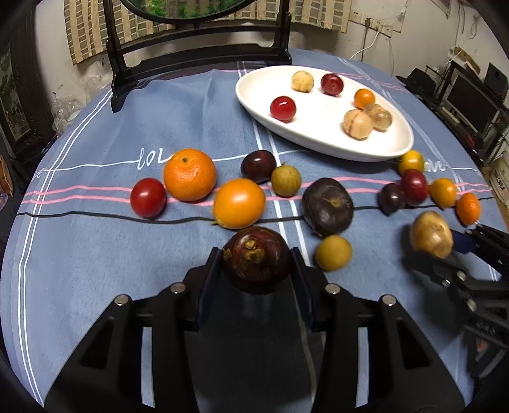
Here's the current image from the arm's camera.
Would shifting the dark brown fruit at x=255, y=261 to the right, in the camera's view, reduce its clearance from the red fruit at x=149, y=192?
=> no
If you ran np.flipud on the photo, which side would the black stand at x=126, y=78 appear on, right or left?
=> left
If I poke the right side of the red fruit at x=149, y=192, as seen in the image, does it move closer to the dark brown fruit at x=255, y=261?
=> no
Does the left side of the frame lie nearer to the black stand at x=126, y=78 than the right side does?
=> yes
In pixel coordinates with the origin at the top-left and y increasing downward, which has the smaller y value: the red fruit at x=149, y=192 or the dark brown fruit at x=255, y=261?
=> the red fruit
